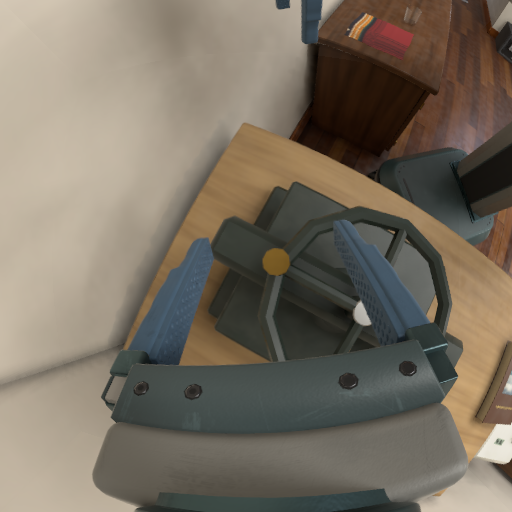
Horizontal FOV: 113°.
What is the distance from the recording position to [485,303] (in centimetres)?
42.3

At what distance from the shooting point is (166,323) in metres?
0.097

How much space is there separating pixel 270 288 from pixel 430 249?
174 millimetres

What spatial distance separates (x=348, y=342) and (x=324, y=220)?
123 millimetres

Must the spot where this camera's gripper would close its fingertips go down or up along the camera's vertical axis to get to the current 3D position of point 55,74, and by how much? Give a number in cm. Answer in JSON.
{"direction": "up", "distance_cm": 17.8}

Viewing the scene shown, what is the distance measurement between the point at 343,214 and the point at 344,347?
13.2 centimetres

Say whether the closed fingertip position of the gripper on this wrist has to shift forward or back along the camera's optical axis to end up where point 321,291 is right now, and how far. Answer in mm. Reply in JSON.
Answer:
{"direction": "forward", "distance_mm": 77}

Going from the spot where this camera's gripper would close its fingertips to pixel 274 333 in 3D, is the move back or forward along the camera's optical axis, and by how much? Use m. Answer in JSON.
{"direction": "forward", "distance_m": 0.077}

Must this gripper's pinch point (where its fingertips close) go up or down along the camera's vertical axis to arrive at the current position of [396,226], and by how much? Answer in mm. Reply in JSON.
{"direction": "up", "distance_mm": 20}

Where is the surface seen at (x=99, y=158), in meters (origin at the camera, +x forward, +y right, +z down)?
(0.295, -0.215, -0.134)

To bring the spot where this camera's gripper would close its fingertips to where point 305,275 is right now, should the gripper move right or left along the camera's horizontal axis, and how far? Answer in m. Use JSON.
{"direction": "right", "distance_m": 0.038}

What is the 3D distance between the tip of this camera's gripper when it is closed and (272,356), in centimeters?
13.3

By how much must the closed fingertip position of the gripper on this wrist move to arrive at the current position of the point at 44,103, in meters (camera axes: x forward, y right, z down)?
(0.006, -0.232, -0.150)

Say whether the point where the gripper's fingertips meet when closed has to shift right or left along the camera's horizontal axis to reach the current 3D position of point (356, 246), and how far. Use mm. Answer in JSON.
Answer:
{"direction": "right", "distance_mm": 41}

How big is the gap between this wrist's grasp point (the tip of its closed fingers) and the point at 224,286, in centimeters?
32.3

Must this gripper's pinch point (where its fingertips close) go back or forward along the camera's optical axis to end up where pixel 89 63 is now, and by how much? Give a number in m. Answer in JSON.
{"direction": "forward", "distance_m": 0.025}

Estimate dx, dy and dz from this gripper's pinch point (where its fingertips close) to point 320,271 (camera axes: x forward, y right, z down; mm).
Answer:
(123, 64, 28)

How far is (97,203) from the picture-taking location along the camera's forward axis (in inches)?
13.18

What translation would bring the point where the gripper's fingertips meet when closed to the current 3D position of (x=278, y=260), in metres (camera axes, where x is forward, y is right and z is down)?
(0.035, 0.007, 0.014)

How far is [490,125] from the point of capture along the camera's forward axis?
3.550ft
